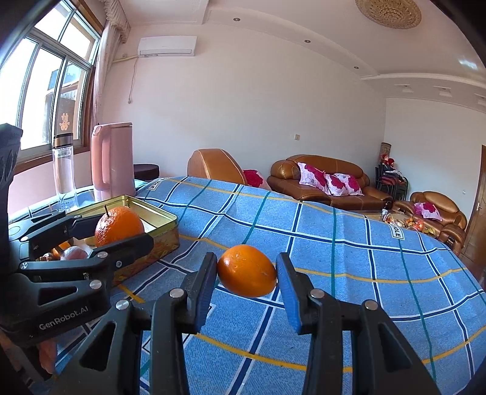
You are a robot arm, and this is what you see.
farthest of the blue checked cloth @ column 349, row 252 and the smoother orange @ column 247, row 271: blue checked cloth
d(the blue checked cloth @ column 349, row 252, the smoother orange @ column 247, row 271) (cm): 26.1
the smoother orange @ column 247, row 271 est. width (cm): 4.0
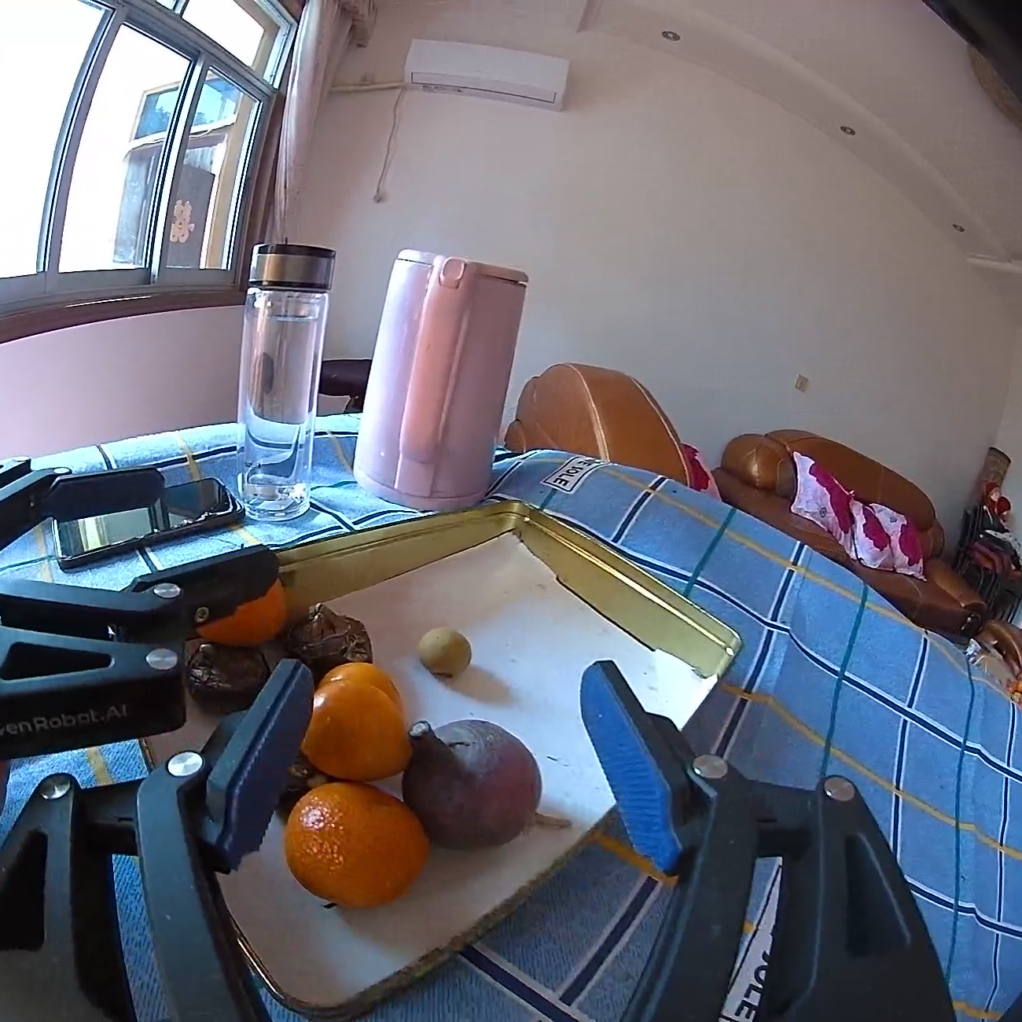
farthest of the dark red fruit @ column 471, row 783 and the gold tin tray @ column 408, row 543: gold tin tray
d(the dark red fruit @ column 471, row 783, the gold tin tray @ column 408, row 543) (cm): 18.2
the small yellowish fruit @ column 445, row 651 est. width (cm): 2.8
